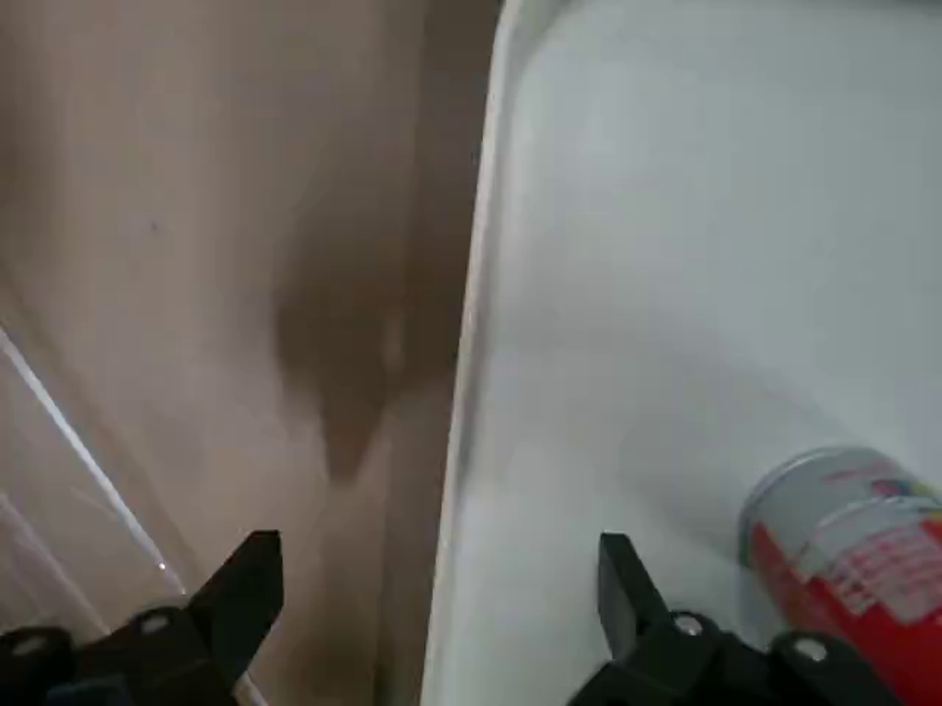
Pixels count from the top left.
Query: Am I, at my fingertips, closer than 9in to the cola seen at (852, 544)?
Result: yes
